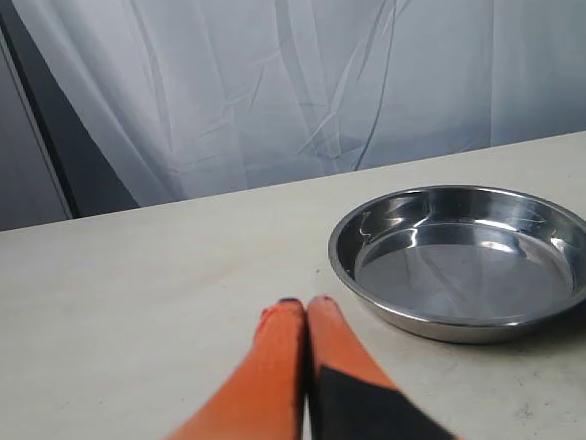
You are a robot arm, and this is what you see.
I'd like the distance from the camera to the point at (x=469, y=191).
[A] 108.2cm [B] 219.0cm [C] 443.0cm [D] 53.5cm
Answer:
D
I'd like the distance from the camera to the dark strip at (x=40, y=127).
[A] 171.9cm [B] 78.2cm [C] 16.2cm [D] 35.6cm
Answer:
B
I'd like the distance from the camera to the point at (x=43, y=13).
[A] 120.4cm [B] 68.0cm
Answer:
B
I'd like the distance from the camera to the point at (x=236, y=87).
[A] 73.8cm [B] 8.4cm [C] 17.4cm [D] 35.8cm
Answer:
A
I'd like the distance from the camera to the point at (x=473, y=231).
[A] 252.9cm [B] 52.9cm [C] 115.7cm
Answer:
B
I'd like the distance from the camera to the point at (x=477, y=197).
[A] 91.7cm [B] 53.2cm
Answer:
B
